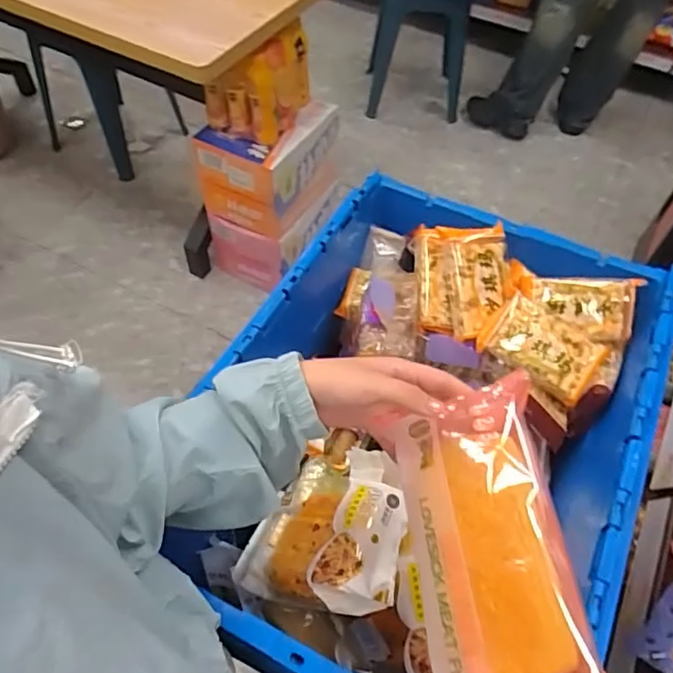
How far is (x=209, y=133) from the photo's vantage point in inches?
60.54

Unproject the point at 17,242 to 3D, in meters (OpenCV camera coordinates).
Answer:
(-1.079, -0.308, 1.915)

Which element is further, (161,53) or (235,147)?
(235,147)

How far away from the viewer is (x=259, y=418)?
1.258 feet

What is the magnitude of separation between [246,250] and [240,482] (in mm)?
1393

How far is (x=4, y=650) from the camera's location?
7.44 inches

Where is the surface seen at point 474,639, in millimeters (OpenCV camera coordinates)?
(84, 184, 324)

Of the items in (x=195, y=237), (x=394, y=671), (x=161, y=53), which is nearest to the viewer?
(x=394, y=671)

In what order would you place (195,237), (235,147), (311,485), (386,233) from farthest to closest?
(195,237) → (235,147) → (386,233) → (311,485)

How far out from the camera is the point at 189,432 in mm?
388

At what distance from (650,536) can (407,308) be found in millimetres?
604

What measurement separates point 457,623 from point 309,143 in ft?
4.624

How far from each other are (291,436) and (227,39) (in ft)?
3.531

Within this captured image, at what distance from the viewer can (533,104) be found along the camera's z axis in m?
2.451

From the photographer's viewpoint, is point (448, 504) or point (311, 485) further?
point (311, 485)

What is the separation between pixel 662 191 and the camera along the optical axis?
7.886 ft

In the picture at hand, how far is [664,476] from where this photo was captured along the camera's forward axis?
98.1 cm

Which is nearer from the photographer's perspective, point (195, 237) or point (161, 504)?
point (161, 504)

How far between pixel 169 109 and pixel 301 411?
2308 millimetres

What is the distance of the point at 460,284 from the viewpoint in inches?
26.39

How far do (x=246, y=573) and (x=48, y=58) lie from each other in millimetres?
2513

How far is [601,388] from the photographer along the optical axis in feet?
2.030

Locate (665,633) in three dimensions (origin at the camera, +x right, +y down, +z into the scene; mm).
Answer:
(452, 410, 743)
